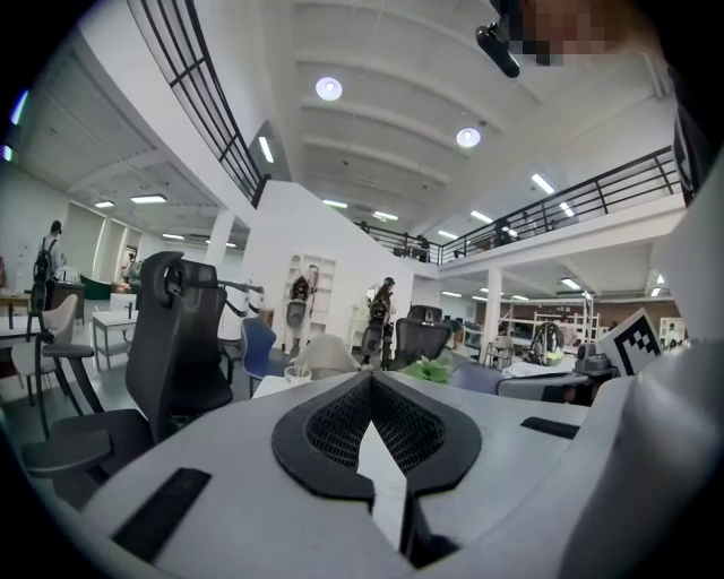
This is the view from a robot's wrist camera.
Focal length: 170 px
What depth does the camera see pixel (327, 275) at? Round it. 3.4 meters
What depth does the camera see pixel (412, 206) at? Round it. 6.9 meters
What depth does the camera see pixel (218, 322) at? Round it. 1.0 meters
